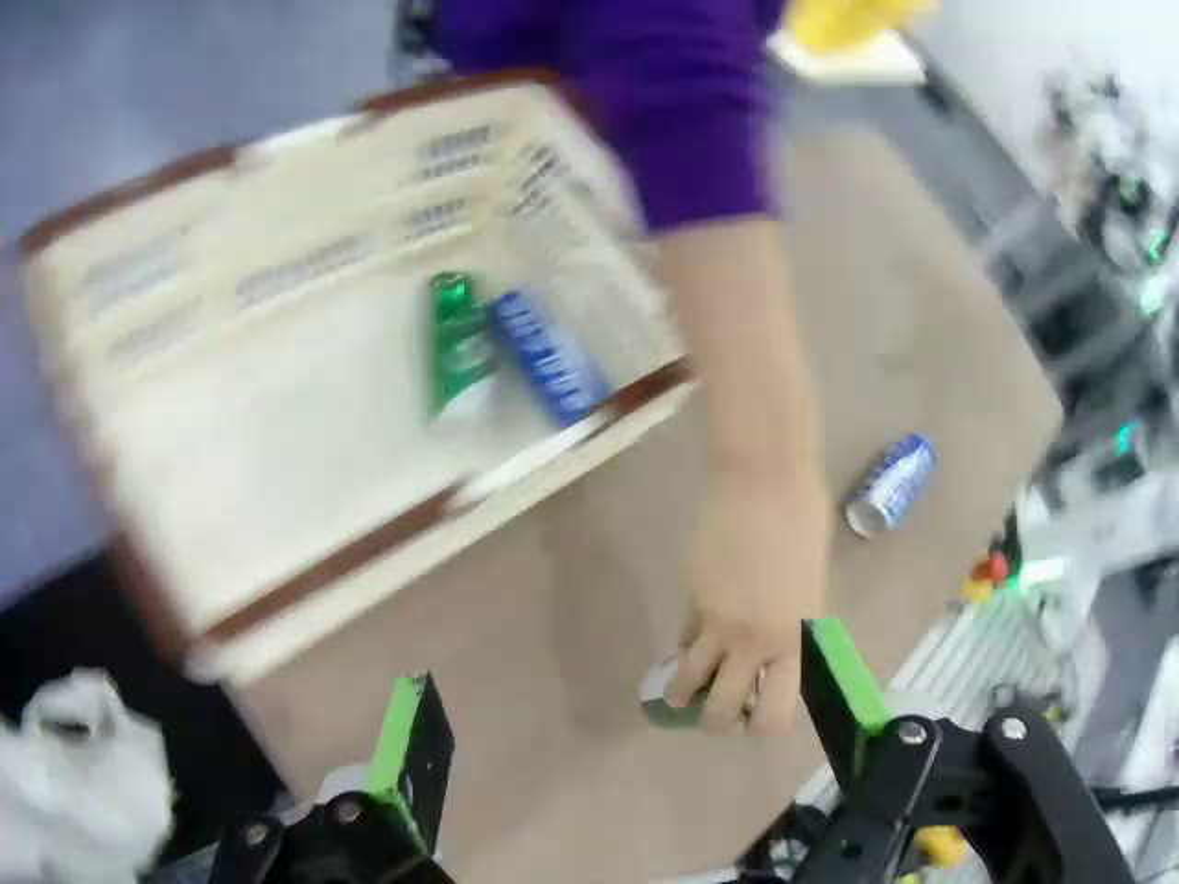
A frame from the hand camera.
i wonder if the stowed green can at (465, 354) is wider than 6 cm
Nope.
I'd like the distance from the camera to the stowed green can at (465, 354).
50 cm.
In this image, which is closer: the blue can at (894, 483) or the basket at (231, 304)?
The basket.
